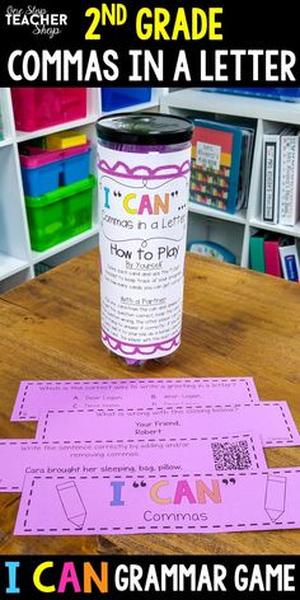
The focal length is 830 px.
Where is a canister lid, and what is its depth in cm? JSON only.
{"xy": [145, 129], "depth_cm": 64.4}
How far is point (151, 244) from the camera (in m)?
0.662
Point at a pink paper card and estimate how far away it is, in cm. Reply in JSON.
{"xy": [129, 393], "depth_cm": 68.6}
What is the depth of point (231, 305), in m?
0.787
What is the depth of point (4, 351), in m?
0.726
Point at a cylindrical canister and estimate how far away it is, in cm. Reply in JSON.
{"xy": [143, 230], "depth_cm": 65.9}
